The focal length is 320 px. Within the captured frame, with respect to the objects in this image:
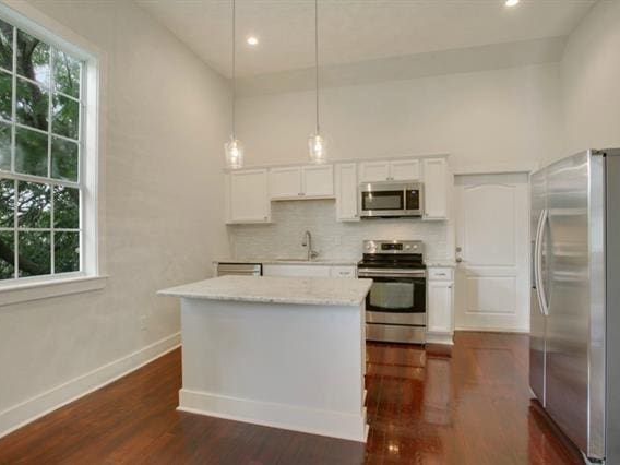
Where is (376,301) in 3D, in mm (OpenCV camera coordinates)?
(798, 839, 3927)

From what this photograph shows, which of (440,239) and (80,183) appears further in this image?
(440,239)

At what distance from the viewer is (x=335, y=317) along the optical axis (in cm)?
215

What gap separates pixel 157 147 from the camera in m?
3.50

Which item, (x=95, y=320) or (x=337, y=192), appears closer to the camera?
(x=95, y=320)

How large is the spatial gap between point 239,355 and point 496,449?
68.5 inches

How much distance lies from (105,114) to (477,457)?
3.78 m

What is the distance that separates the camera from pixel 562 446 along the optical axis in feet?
6.63

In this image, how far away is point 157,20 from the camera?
3.43m

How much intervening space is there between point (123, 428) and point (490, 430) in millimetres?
2475

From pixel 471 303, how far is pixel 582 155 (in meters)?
2.92

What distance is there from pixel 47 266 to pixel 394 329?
3461 millimetres

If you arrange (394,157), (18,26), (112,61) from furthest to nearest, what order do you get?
(394,157), (112,61), (18,26)

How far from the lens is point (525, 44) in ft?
12.6

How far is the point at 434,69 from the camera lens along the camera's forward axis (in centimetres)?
428

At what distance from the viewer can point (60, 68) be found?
2606 mm

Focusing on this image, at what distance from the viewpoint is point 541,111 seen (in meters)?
4.11

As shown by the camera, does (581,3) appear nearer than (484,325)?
Yes

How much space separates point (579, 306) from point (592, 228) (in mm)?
464

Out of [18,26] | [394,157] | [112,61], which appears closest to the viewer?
[18,26]

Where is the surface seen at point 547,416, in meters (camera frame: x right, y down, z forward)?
(1.70, 1.31, 2.33)

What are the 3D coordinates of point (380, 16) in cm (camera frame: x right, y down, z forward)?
(73, -223, 336)

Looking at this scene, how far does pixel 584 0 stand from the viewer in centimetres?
315
